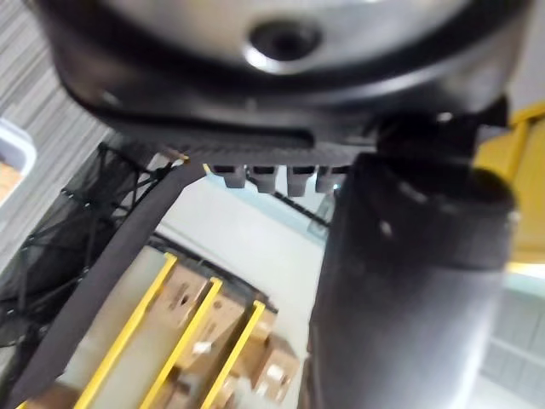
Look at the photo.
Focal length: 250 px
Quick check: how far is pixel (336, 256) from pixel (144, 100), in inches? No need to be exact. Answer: Estimated: 2 inches.
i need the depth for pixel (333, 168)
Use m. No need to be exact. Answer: I'd say 0.10 metres.
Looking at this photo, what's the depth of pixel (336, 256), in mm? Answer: About 71 millimetres from the camera.
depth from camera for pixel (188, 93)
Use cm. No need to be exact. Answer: It's 5 centimetres away.
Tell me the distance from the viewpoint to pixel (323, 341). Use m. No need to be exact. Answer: I'd estimate 0.07 metres.
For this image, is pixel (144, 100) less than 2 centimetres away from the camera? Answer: no
